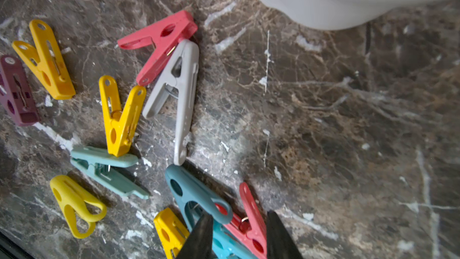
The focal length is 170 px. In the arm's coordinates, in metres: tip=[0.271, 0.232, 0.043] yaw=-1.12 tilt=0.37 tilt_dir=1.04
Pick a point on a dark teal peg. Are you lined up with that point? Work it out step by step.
Dark teal peg: pixel (196, 192)
Spot straight below the gripper: (245, 199)
Error right in the picture ≈ -0.035 m
Error up in the picture ≈ 0.001 m
Picture right, in the arm's axes = (cos(yaw), sin(yaw)) = (cos(-1.12), sin(-1.12)) = (0.436, -0.900)
Picture up, in the arm's axes = (-sin(yaw), cos(yaw)) = (0.900, 0.436)
Move = error right × picture right + error up × picture up = -0.035 × (0.436, -0.900) + 0.001 × (0.900, 0.436) = (-0.014, 0.032) m
Goal = tip + move = (0.271, 0.232) + (-0.014, 0.032) = (0.257, 0.264) m
Distance to move = √((-0.014)² + 0.032²) = 0.035 m
Lined up (within 0.02 m)? 0.035 ≥ 0.02, so no
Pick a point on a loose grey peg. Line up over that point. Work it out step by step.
Loose grey peg: pixel (180, 92)
Spot straight below the gripper: (245, 199)
Error right in the picture ≈ -0.042 m
Error up in the picture ≈ 0.066 m
Picture right, in the arm's axes = (cos(yaw), sin(yaw)) = (cos(-1.12), sin(-1.12)) = (0.436, -0.900)
Picture up, in the arm's axes = (-sin(yaw), cos(yaw)) = (0.900, 0.436)
Move = error right × picture right + error up × picture up = -0.042 × (0.436, -0.900) + 0.066 × (0.900, 0.436) = (0.041, 0.067) m
Goal = tip + move = (0.271, 0.232) + (0.041, 0.067) = (0.312, 0.299) m
Distance to move = √(0.041² + 0.067²) = 0.079 m
Lined up before the move (within 0.02 m)? 0.079 ≥ 0.02, so no
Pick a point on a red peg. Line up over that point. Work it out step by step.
Red peg: pixel (158, 42)
Spot straight below the gripper: (245, 199)
Error right in the picture ≈ -0.057 m
Error up in the picture ≈ 0.095 m
Picture right, in the arm's axes = (cos(yaw), sin(yaw)) = (cos(-1.12), sin(-1.12)) = (0.436, -0.900)
Picture up, in the arm's axes = (-sin(yaw), cos(yaw)) = (0.900, 0.436)
Move = error right × picture right + error up × picture up = -0.057 × (0.436, -0.900) + 0.095 × (0.900, 0.436) = (0.061, 0.093) m
Goal = tip + move = (0.271, 0.232) + (0.061, 0.093) = (0.332, 0.325) m
Distance to move = √(0.061² + 0.093²) = 0.111 m
Lined up before the move (within 0.02 m)? 0.111 ≥ 0.02, so no
